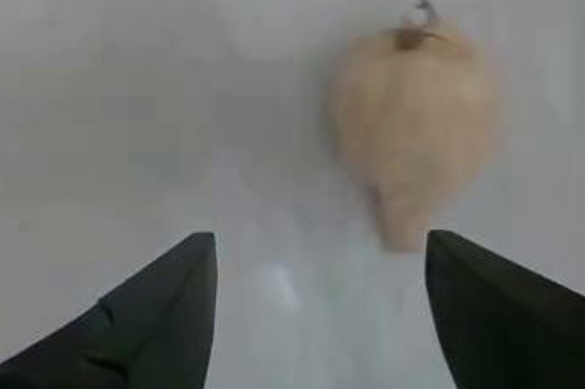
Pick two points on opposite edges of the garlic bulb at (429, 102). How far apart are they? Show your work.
Real size ≈ 4.2 cm
Edge pixels: (355, 177), (480, 52)
Apparent size = √((480 - 355)² + (177 - 52)²) = 177 px
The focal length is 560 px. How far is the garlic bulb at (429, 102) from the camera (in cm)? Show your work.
Depth = focal length · real size / apparent size = 560 · 4.2 / 177 = 13.3 cm
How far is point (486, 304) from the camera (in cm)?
8.1
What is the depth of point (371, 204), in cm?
17.0
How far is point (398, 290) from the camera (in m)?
0.18
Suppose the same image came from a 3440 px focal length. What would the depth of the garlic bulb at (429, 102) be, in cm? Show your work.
Depth = focal length · real size / apparent size = 3440 · 4.2 / 177 = 81.6 cm
